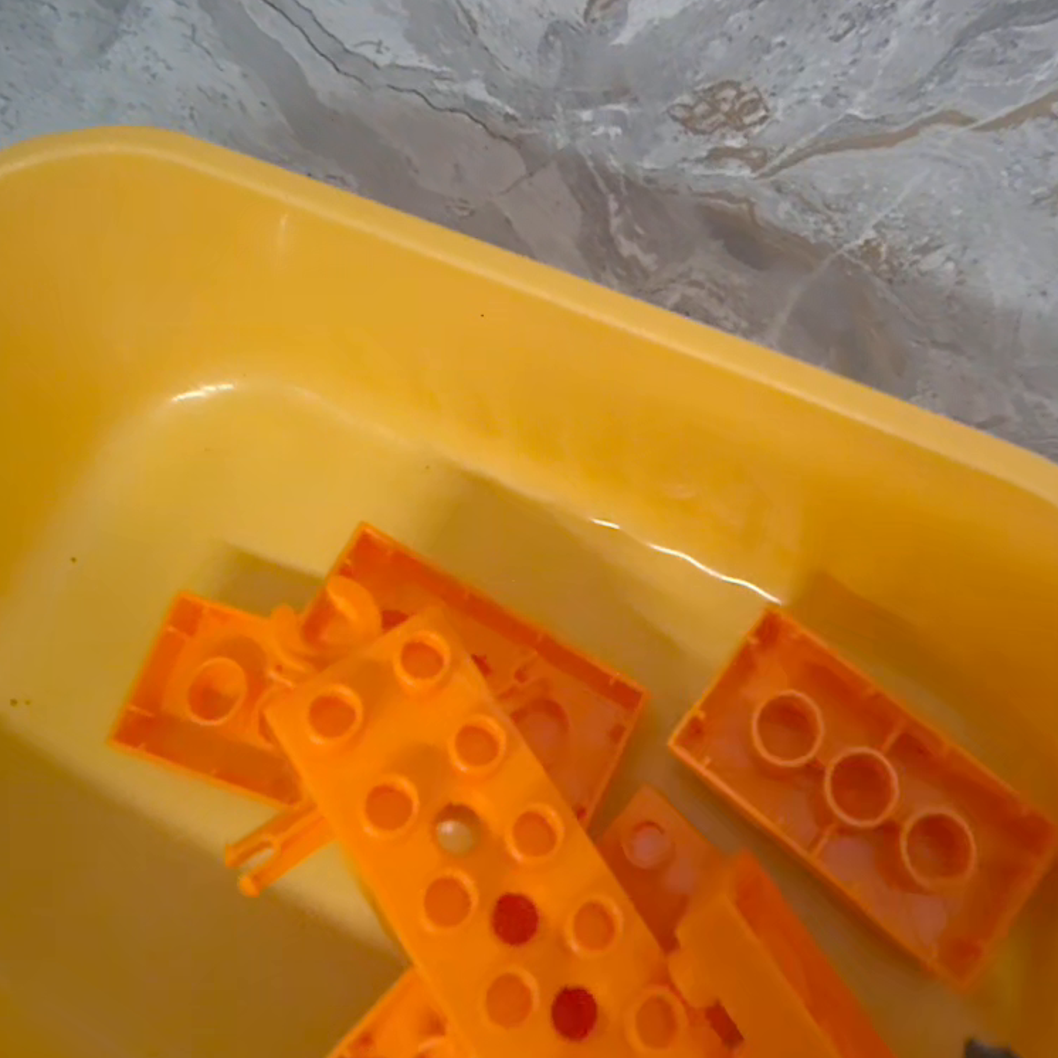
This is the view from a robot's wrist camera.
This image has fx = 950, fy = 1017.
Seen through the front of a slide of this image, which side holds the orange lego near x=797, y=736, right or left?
right
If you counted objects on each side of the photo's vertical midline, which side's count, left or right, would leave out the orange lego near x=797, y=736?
left
